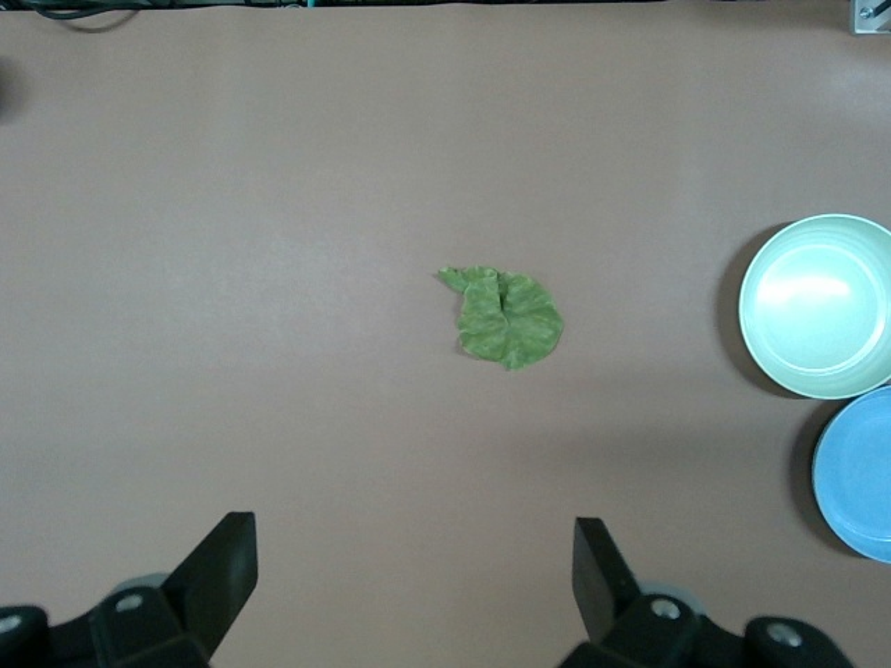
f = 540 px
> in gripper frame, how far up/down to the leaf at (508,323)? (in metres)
0.042 m up
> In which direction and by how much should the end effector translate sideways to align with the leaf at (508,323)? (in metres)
0.074 m to the right
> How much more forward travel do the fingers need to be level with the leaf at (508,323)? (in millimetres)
432 mm
